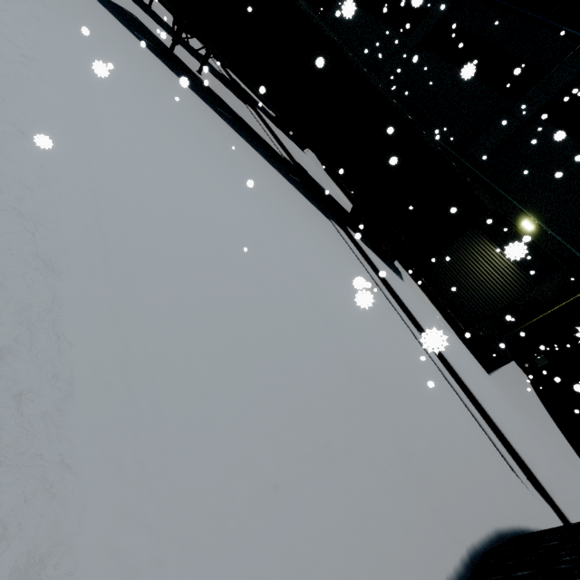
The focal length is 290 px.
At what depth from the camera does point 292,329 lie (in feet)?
15.4

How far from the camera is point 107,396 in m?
2.36

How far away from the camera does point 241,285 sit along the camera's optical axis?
457 cm

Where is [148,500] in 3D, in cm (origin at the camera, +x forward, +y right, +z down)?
(210, -103, 153)

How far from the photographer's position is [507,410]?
925 cm

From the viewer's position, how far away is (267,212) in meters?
7.39

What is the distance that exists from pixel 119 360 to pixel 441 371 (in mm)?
8182

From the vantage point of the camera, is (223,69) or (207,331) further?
(223,69)

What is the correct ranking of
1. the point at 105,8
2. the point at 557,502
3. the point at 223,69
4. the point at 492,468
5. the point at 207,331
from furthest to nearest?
the point at 223,69 > the point at 105,8 > the point at 557,502 > the point at 492,468 > the point at 207,331

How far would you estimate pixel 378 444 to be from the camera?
13.9 feet

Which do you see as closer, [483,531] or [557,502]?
[483,531]

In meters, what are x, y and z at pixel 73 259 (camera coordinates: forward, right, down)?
(2.97, -2.21, -0.31)

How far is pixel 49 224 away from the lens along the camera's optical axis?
118 inches

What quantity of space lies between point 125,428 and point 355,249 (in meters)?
9.39

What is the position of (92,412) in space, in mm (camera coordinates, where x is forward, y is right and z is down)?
(2227, -1513, 943)

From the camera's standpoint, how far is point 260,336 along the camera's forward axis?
160 inches

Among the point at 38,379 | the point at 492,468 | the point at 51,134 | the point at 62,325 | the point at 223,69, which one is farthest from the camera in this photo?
the point at 223,69

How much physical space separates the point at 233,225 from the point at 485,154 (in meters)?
14.1

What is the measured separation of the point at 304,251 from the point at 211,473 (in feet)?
18.1

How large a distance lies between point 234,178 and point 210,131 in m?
2.43

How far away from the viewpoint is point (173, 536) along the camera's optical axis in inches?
81.1

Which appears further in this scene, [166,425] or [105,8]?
[105,8]

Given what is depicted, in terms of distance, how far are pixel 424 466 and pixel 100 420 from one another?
186 inches
